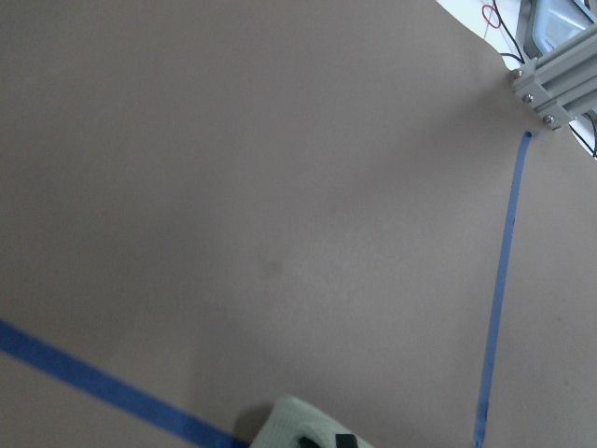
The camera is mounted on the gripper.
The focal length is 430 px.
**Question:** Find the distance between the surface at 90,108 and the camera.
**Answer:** about 22.0 cm

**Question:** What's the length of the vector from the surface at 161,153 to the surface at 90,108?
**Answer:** about 4.1 cm

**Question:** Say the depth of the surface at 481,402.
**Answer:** about 29.2 cm

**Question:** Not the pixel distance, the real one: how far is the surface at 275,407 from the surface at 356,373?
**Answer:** about 5.4 cm

